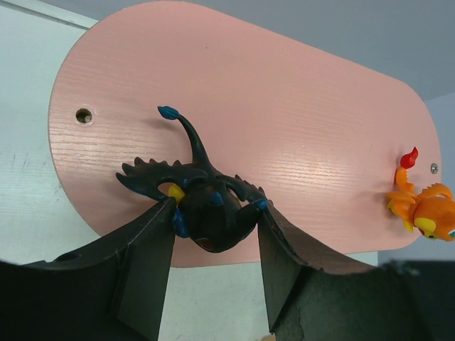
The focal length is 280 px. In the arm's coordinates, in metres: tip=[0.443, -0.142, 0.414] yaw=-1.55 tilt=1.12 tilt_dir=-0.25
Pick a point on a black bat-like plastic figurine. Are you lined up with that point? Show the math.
Black bat-like plastic figurine: at (210, 217)
Spot straight below the gripper: (216, 205)
Gap right in the picture ≈ -0.008 m
Gap up in the picture ≈ -0.006 m
Picture right, in the arm's axes = (cos(yaw), sin(yaw)) = (cos(-1.55), sin(-1.55)) = (0.021, -1.000)
Picture up, in the arm's axes = (-sin(yaw), cos(yaw)) = (1.000, 0.021)
Move = gap right × picture right + gap up × picture up = -0.008 × (0.021, -1.000) + (-0.006) × (1.000, 0.021) = (-0.006, 0.008) m
Target = tip + move = (0.443, -0.142) + (-0.006, 0.008) = (0.437, -0.134) m
Distance to move = √((-0.006)² + 0.008²) = 0.010 m
Lined up (within 0.02 m)? 0.010 < 0.02, so yes
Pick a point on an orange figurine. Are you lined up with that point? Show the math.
Orange figurine: at (427, 211)
Spot straight below the gripper: (216, 205)
Gap right in the picture ≈ 0.203 m
Gap up in the picture ≈ 0.002 m
Picture right, in the arm's axes = (cos(yaw), sin(yaw)) = (cos(-1.55), sin(-1.55)) = (0.021, -1.000)
Picture up, in the arm's axes = (-sin(yaw), cos(yaw)) = (1.000, 0.021)
Move = gap right × picture right + gap up × picture up = 0.203 × (0.021, -1.000) + 0.002 × (1.000, 0.021) = (0.006, -0.203) m
Target = tip + move = (0.443, -0.142) + (0.006, -0.203) = (0.449, -0.345) m
Distance to move = √(0.006² + (-0.203)²) = 0.203 m
Lined up (within 0.02 m)? 0.203 ≥ 0.02, so no
